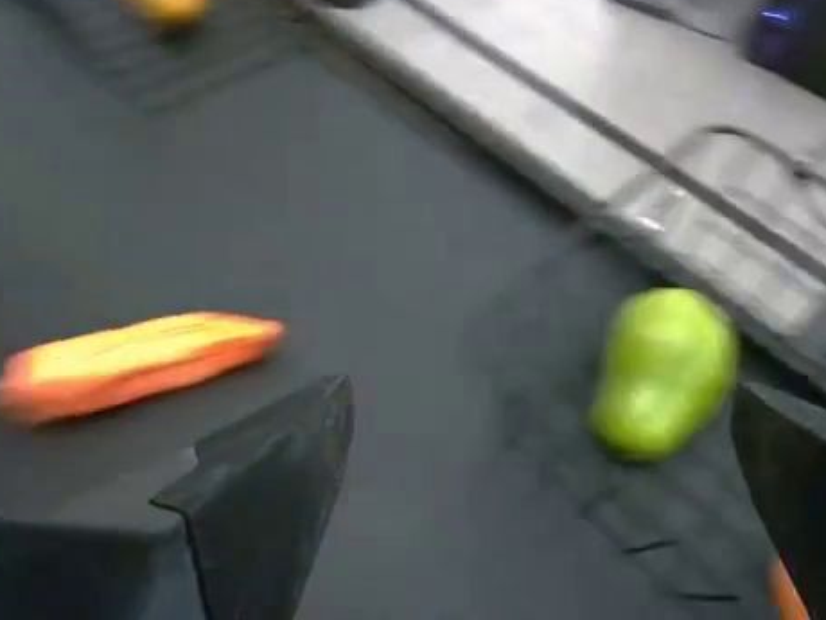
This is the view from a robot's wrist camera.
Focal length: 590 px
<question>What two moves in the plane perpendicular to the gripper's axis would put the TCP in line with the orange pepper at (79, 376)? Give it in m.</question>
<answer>left 0.220 m, down 0.083 m</answer>
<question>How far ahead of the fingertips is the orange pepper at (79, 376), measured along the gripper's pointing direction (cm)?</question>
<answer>approximately 16.2 cm</answer>
